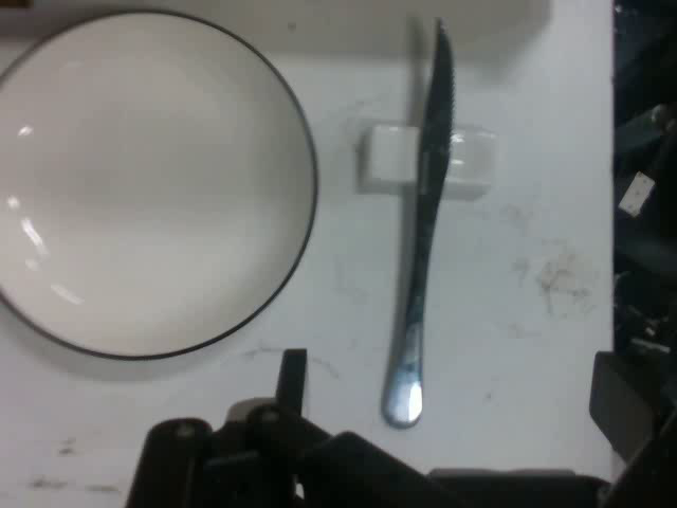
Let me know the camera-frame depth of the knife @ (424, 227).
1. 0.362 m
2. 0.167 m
1
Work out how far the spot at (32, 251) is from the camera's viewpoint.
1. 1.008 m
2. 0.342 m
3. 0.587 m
2
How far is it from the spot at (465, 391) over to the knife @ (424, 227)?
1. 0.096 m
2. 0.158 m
1
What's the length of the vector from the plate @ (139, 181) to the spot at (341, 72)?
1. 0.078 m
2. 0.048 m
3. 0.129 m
3
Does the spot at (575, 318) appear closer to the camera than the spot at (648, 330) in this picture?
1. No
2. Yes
2
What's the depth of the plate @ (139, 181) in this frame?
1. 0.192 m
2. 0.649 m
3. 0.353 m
3
